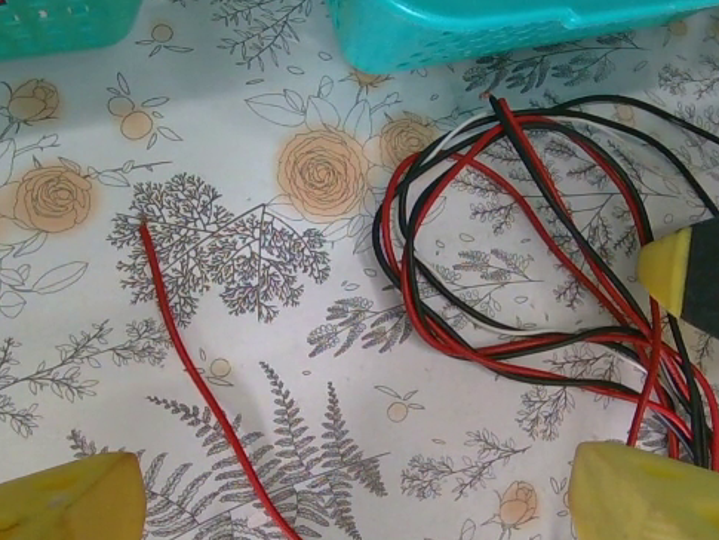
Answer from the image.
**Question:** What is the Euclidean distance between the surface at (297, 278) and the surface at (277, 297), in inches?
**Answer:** 0.4 inches

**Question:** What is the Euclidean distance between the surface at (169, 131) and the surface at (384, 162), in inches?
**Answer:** 3.6 inches

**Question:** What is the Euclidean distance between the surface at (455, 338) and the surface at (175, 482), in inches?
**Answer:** 4.8 inches

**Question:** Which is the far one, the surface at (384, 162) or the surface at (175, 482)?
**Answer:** The surface at (384, 162)

